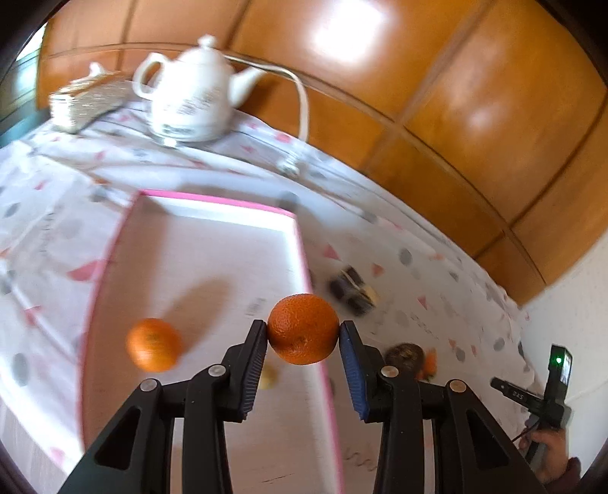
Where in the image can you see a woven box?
[86,101]

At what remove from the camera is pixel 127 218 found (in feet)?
0.609

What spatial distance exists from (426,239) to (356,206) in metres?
0.185

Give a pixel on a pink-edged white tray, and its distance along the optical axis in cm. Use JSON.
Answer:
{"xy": [213, 250], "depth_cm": 23.6}

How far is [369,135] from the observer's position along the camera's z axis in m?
0.401

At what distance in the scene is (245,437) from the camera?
145 millimetres

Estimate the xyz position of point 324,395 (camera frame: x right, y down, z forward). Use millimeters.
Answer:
(18, 105, 166)

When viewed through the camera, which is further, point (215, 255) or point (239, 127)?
point (239, 127)

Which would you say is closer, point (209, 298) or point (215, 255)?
point (209, 298)

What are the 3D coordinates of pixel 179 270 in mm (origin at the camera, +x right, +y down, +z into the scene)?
(-120, 6, 207)

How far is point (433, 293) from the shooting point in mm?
383

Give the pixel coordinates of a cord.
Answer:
[301, 102]

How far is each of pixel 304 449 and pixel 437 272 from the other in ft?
1.280

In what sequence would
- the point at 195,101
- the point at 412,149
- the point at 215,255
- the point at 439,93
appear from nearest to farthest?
the point at 215,255 < the point at 195,101 < the point at 439,93 < the point at 412,149

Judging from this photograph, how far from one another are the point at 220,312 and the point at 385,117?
17.22 inches

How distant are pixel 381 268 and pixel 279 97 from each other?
1.259 ft

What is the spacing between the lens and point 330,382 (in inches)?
8.15

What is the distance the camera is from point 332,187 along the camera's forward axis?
0.416 meters

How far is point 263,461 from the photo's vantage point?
0.136m

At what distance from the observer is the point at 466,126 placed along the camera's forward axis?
0.314 metres

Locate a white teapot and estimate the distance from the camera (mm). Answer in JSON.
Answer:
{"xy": [189, 91], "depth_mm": 253}
